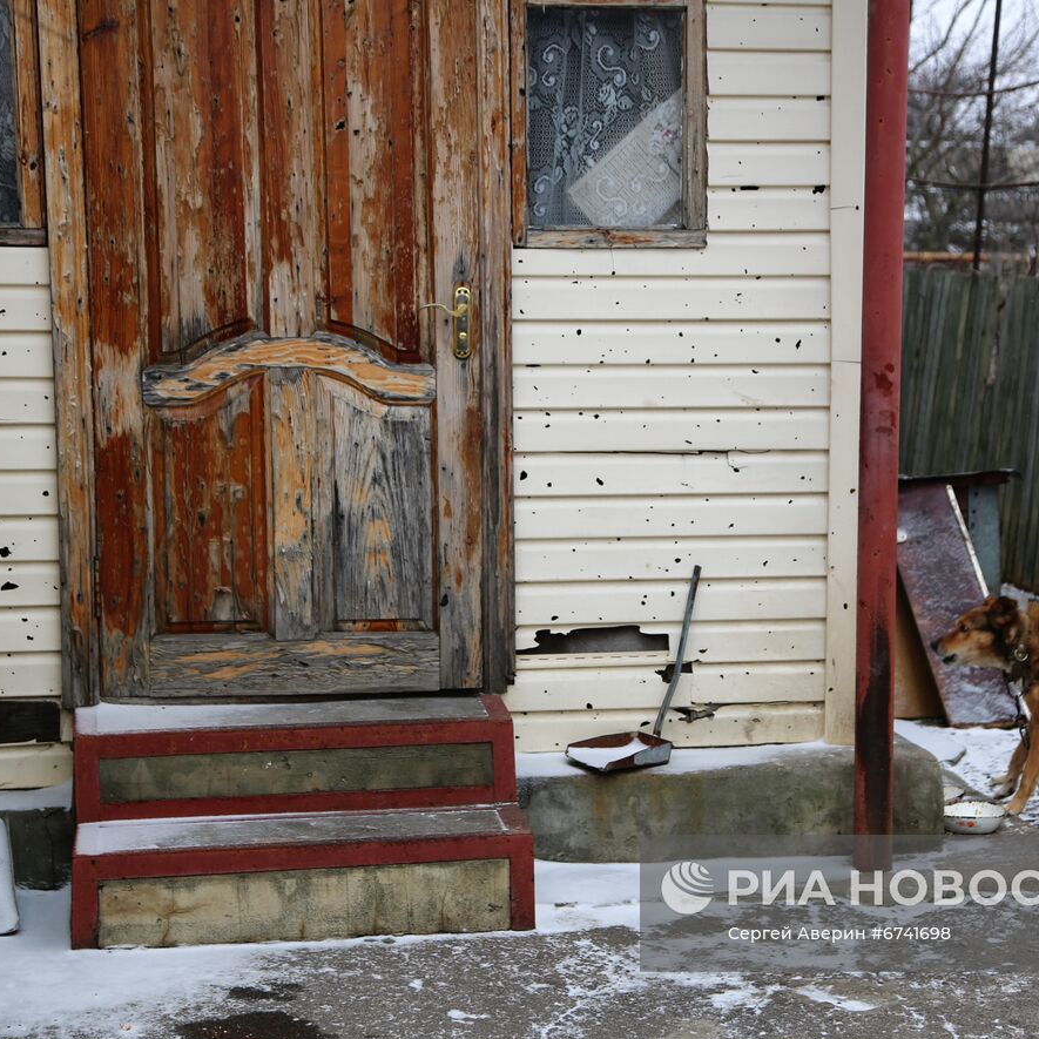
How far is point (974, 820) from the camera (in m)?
5.969
